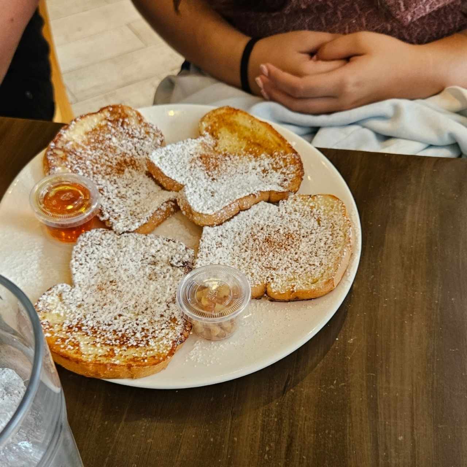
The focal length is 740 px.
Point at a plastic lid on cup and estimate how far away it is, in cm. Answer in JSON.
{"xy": [213, 294], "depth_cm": 60.7}
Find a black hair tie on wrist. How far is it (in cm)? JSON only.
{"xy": [245, 64], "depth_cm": 81.6}
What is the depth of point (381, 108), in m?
0.758
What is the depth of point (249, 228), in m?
0.676
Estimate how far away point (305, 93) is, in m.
0.772
